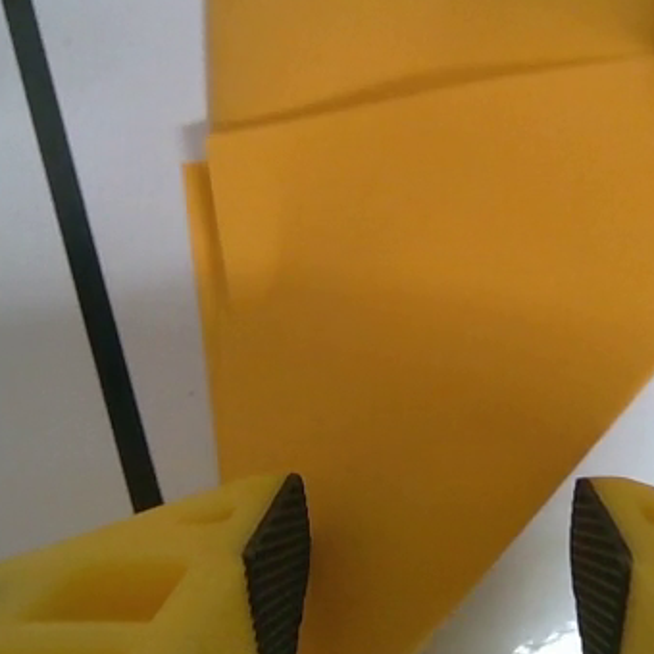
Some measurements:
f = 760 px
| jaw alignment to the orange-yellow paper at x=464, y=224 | right by 0 cm, up by 2 cm |
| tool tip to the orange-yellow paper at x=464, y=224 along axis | 3 cm |
